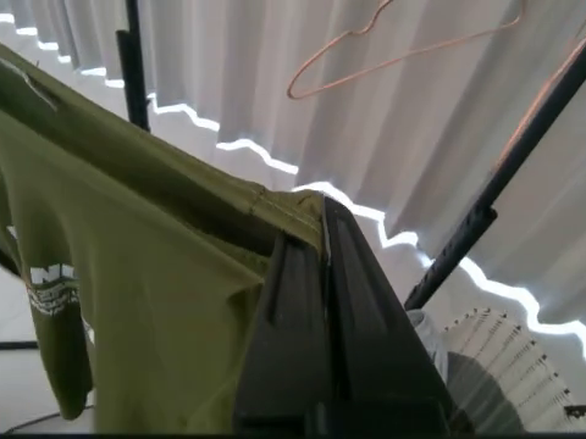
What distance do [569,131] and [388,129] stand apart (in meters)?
0.505

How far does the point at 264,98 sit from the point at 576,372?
57.57 inches

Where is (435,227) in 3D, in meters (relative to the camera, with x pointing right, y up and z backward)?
(0.507, -0.028, -1.426)

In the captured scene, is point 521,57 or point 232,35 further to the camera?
point 232,35

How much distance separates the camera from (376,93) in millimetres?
1294

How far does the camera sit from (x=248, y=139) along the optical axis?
1.745m

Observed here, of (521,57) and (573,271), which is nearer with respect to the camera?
(521,57)

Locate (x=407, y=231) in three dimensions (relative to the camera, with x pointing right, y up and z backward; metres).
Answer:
(0.432, -0.043, -1.515)

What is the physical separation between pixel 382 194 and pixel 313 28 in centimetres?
64.6

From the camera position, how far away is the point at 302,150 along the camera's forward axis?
1546 millimetres

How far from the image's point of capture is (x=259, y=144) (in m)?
1.733

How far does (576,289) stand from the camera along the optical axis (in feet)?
4.235

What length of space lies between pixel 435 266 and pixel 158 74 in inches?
60.10

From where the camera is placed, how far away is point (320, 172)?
1614 millimetres

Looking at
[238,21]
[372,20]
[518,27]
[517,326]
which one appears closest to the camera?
[517,326]

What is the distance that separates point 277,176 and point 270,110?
0.893ft

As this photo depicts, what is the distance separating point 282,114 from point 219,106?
0.917ft

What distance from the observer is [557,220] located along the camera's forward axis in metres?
1.208

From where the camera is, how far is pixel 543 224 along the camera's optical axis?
4.063 ft

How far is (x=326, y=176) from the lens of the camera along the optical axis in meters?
1.625

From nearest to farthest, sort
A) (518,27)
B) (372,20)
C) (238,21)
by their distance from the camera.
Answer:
(518,27)
(372,20)
(238,21)

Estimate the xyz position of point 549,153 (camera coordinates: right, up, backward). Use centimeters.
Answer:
(71.7, 18.6, -111.3)

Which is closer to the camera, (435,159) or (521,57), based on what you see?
(521,57)
